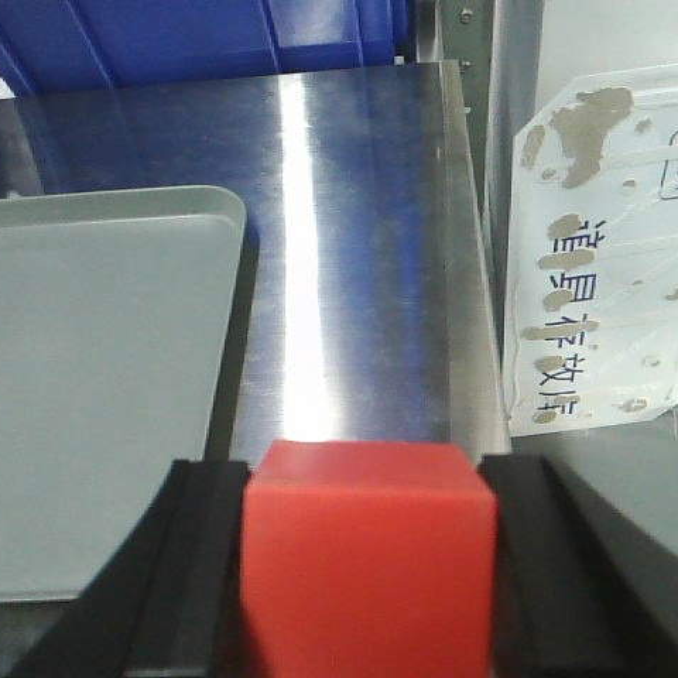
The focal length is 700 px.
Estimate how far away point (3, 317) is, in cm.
39.0
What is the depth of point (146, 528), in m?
0.093
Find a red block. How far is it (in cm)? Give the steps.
Pixel: (367, 564)
Edge pixels: (242, 558), (493, 562)
Apparent size = √((493 - 242)² + (562 - 558)²) = 251 px
Real size ≈ 3.3 cm
Depth = focal length × real size / apparent size = 700 × 3.3 / 251 = 9.2 cm
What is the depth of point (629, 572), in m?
0.080
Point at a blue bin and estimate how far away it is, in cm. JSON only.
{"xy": [47, 45], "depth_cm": 53.9}
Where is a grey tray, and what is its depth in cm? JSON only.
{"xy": [69, 314], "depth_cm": 38.4}
